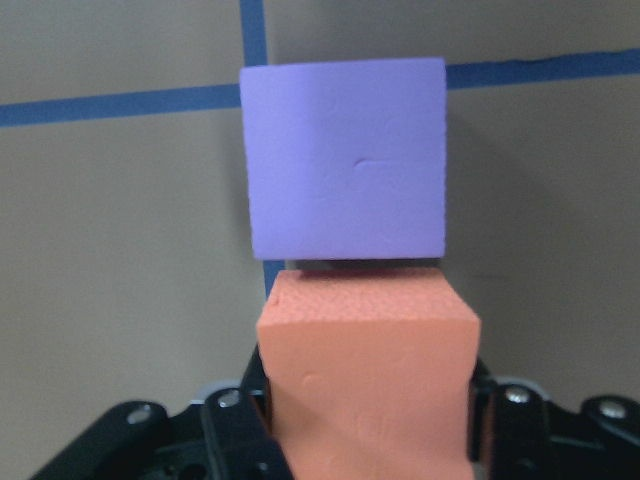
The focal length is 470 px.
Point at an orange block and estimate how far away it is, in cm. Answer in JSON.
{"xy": [368, 364], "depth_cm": 12.6}
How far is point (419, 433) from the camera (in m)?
0.130
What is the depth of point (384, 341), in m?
0.125
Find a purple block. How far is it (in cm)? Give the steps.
Position in the image: (345, 159)
Endpoints: (246, 161), (445, 158)
Size in the image = √((445 - 246)² + (161 - 158)²) = 199 px
True size ≈ 5.9 cm
Depth = focal length × true size / size in the image = 470 × 5.9 / 199 = 13.9 cm
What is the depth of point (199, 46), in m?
0.195
